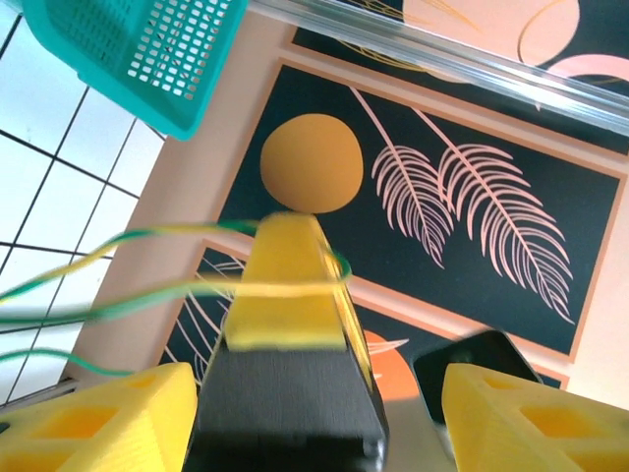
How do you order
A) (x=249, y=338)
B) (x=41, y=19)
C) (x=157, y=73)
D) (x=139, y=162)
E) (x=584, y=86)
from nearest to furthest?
(x=249, y=338), (x=41, y=19), (x=157, y=73), (x=139, y=162), (x=584, y=86)

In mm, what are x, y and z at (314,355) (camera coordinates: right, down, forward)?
(0, 32, 106)

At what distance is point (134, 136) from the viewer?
532 millimetres

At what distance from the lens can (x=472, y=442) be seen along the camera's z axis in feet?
0.26

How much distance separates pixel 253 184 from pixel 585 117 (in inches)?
22.56

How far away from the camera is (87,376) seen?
0.63 metres

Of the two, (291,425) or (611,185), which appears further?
(611,185)

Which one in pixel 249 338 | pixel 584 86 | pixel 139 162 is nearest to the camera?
pixel 249 338

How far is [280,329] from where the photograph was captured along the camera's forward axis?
0.344ft

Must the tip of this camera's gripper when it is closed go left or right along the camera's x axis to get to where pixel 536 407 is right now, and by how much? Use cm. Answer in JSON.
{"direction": "right", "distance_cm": 4.0}

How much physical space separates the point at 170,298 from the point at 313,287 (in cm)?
58.8

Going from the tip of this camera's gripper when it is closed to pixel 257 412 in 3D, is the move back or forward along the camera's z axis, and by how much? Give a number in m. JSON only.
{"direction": "forward", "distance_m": 0.020}

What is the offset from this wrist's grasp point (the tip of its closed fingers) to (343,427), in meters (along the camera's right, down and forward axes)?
(0.008, 0.022, 0.021)

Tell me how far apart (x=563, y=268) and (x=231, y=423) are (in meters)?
0.67

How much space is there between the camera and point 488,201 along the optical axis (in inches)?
25.51

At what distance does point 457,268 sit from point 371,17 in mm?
451

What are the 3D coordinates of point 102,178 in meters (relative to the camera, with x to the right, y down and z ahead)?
(-0.272, -0.077, 0.500)

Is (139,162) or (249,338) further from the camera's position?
(139,162)

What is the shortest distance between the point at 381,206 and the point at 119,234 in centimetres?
41.7

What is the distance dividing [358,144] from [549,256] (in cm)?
36.7

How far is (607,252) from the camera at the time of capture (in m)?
0.63

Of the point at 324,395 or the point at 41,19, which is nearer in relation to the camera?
the point at 324,395

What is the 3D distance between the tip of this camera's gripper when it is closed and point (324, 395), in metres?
0.02

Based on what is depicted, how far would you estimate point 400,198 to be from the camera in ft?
2.15

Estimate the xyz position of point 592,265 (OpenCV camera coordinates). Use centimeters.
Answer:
(45.6, 4.5, 62.8)

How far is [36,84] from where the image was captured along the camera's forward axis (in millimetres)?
358

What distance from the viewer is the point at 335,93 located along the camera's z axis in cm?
68.3
